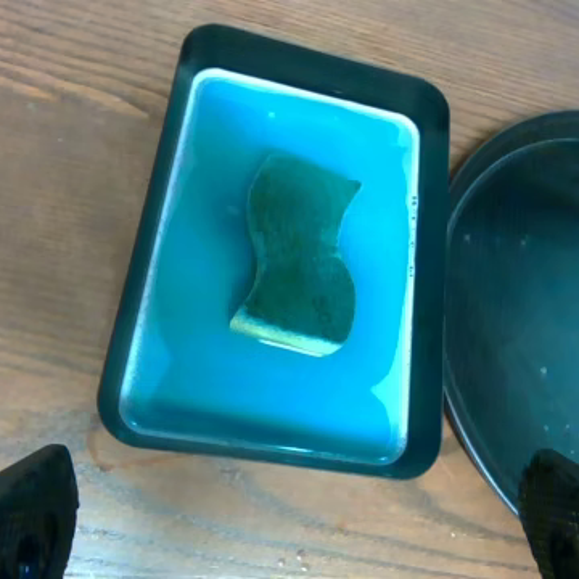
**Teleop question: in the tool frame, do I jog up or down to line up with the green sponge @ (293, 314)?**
Down.

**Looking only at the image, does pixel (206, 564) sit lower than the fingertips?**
Yes.

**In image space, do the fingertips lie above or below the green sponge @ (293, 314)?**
Below.

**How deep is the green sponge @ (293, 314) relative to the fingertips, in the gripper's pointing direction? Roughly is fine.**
19 centimetres.

